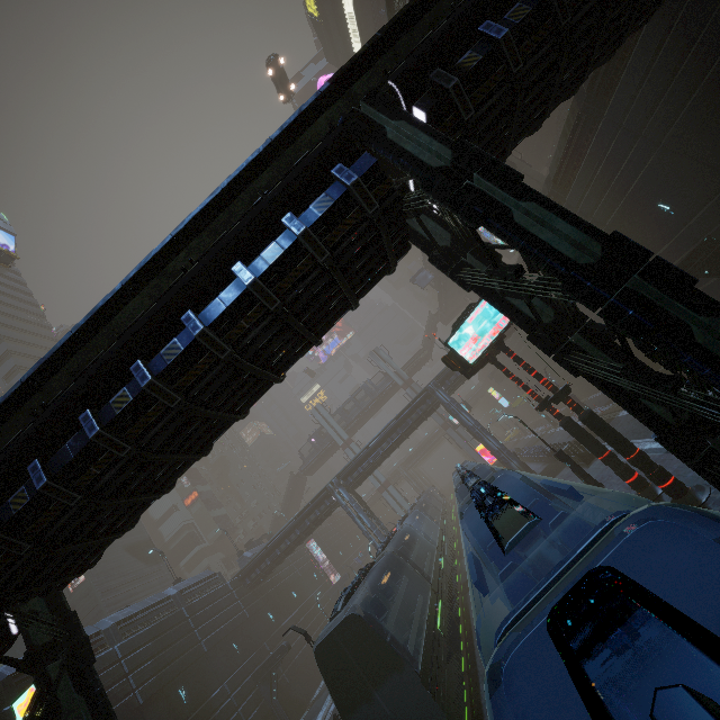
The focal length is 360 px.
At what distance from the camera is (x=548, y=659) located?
2803 millimetres

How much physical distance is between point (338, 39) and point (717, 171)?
4814cm

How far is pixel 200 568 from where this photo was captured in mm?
62125

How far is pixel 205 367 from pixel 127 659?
2635cm

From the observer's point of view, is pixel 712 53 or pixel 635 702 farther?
pixel 712 53

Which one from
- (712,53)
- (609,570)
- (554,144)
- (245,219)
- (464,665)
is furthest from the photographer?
(554,144)

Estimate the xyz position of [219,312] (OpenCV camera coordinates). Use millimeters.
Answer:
(-2643, -902, 6793)

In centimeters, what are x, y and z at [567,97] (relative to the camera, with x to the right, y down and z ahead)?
(545, -689, 945)

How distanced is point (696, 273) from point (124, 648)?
38253 mm

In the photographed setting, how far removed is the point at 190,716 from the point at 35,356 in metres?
49.2

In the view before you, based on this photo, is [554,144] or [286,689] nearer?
[286,689]

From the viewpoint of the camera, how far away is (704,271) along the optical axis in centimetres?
1705

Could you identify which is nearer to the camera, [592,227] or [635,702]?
[635,702]

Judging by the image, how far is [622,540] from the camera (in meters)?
2.88

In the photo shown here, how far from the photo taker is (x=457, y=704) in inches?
465

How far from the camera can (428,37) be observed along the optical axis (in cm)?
709

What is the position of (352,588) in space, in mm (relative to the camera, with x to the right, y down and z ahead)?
(-293, 9166, 14414)

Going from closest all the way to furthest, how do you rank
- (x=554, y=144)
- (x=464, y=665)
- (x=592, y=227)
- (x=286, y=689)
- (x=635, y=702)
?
(x=635, y=702) → (x=592, y=227) → (x=464, y=665) → (x=286, y=689) → (x=554, y=144)

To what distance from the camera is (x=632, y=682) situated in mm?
1248

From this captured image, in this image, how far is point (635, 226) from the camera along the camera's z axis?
20.3 metres

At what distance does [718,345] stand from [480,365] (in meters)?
12.0

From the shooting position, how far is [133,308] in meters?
7.05

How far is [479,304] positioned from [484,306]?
195mm
